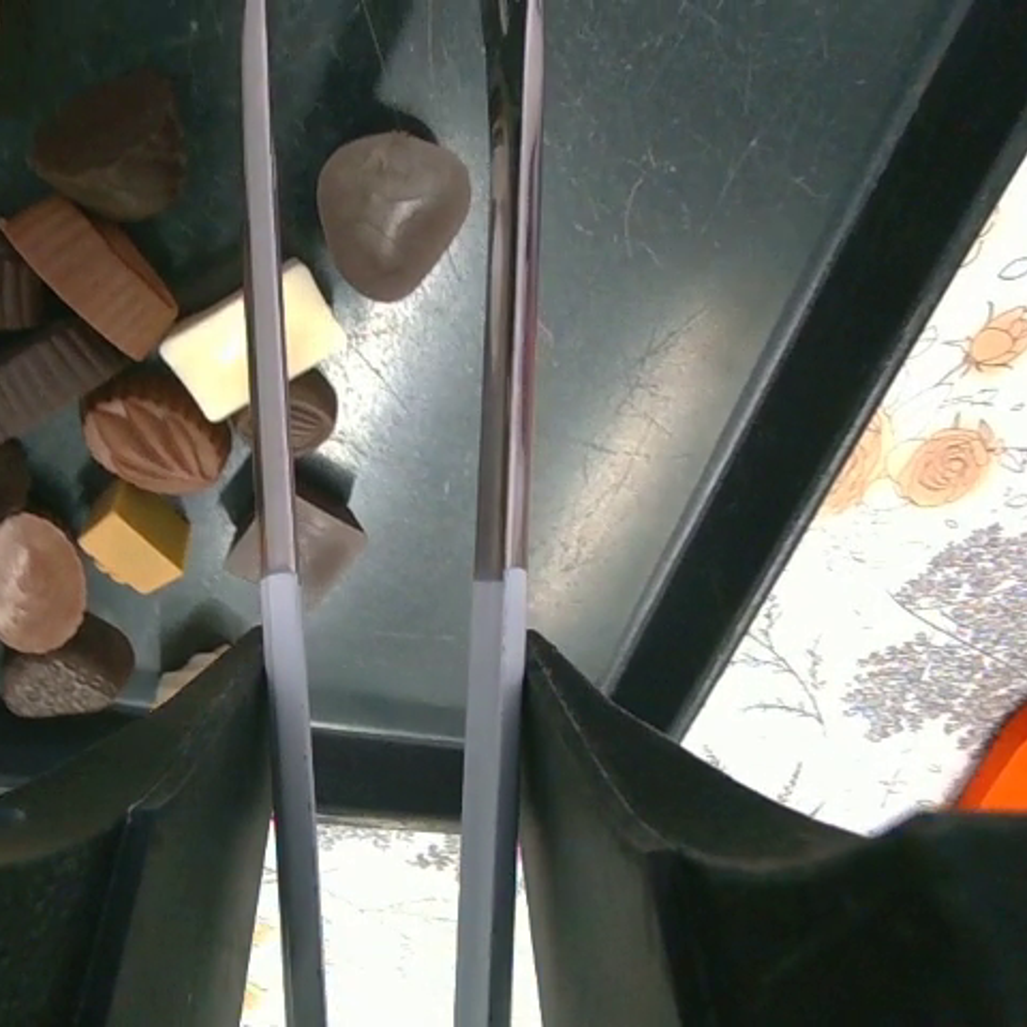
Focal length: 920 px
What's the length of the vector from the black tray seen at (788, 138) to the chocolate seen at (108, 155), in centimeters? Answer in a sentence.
The Euclidean distance from the black tray seen at (788, 138) to the chocolate seen at (108, 155) measures 15.0 centimetres.
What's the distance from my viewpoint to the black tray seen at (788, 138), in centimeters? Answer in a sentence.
From where the picture was taken, the black tray seen at (788, 138) is about 21.1 centimetres away.
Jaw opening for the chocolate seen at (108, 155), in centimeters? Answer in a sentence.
Edge to edge, the chocolate seen at (108, 155) spans 2.7 centimetres.
